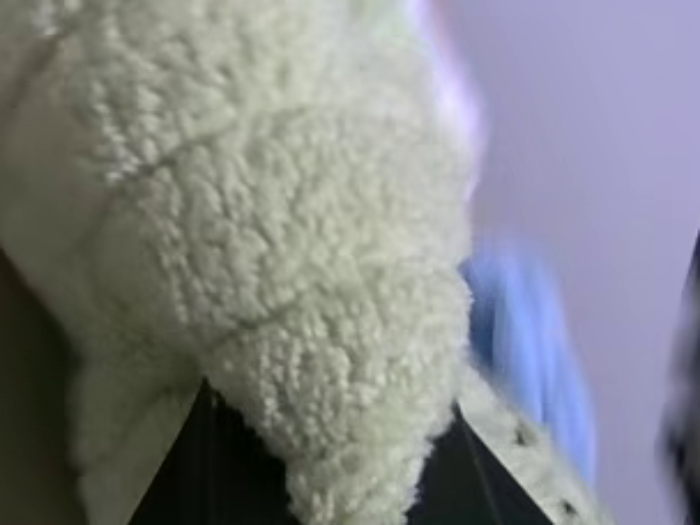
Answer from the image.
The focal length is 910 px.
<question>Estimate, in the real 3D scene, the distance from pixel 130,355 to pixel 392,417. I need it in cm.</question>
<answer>2.6</answer>
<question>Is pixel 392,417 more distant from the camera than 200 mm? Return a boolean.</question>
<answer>false</answer>
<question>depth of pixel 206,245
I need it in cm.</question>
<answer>6.9</answer>
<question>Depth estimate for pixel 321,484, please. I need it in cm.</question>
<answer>6.5</answer>
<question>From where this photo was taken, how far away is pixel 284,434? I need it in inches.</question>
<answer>2.6</answer>
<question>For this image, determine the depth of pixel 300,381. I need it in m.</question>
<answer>0.067</answer>
